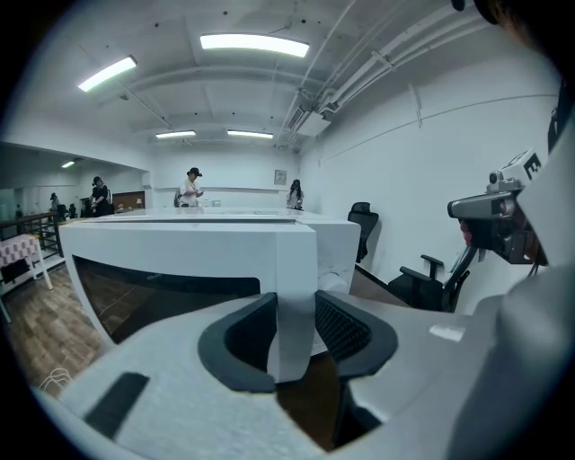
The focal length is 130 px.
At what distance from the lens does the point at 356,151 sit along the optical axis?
206.4 centimetres

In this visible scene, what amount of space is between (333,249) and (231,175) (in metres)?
5.067

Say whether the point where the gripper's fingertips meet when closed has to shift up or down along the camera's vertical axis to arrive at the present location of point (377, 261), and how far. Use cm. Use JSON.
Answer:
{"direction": "down", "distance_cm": 44.4}

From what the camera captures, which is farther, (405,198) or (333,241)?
(405,198)

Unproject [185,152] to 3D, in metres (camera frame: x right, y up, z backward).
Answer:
(-3.647, 2.604, -3.635)

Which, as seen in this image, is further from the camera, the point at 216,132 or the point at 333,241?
the point at 216,132

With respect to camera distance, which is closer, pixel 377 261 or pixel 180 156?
pixel 377 261

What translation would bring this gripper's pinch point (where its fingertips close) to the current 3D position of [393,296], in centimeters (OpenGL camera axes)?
(33.5, -17.9, -24.9)

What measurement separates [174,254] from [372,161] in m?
2.368

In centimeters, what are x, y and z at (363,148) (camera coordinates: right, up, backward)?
(119.0, 129.8, -189.5)

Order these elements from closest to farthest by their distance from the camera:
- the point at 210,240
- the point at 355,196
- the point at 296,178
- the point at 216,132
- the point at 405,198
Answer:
the point at 210,240
the point at 405,198
the point at 355,196
the point at 216,132
the point at 296,178

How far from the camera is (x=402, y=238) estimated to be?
137.8 cm

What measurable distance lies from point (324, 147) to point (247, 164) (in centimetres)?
276.1

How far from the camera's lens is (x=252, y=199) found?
4.827m

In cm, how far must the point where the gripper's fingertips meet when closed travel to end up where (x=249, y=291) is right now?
4.3

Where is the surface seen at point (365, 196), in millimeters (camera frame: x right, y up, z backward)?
(1174, 493, -1967)

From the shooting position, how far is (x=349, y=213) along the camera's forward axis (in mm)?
2055

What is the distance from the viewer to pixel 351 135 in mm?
2101

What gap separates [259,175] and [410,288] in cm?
495.7

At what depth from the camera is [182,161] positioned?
368.0 centimetres

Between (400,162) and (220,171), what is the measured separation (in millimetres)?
4904

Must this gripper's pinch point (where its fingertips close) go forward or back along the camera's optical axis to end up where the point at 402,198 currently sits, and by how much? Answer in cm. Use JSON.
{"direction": "forward", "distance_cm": 123.5}

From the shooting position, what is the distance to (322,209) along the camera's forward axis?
3.328 m

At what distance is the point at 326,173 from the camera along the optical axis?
119.76 inches

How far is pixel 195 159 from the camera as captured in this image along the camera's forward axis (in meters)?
3.819

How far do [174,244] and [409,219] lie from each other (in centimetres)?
188.6

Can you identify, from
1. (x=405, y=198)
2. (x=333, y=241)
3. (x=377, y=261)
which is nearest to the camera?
(x=333, y=241)
